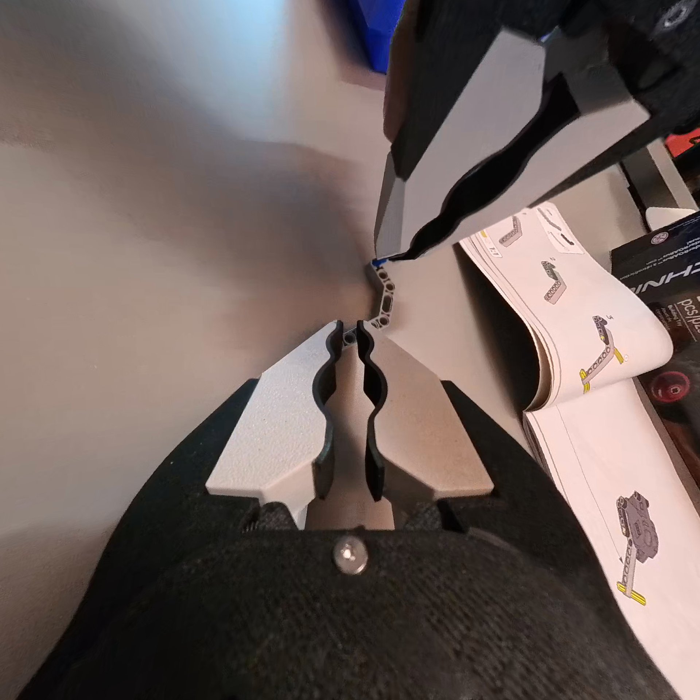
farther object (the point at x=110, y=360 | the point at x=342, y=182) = the point at x=342, y=182
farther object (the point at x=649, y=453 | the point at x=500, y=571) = the point at x=649, y=453
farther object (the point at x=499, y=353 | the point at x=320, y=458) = the point at x=499, y=353
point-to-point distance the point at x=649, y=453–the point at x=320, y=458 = 10.9 in
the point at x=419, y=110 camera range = 3.0 in
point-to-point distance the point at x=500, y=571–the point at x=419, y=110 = 4.0 in
